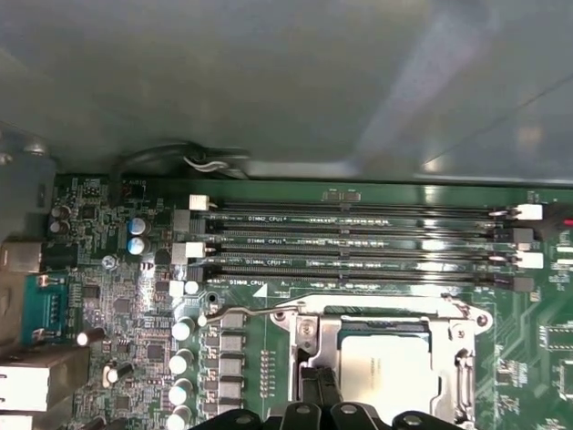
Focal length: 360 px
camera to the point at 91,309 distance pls 170 mm
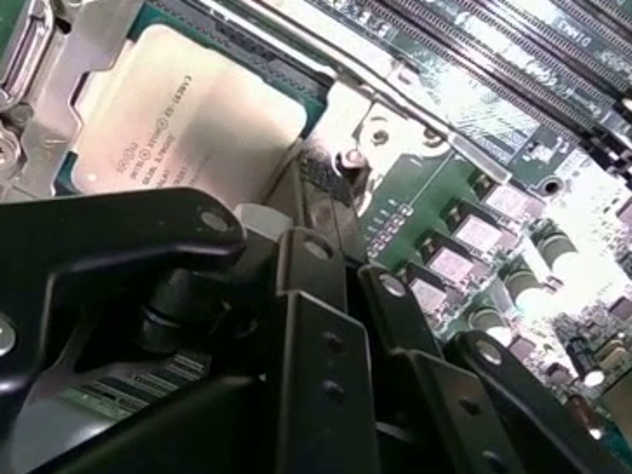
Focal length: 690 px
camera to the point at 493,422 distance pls 95 mm
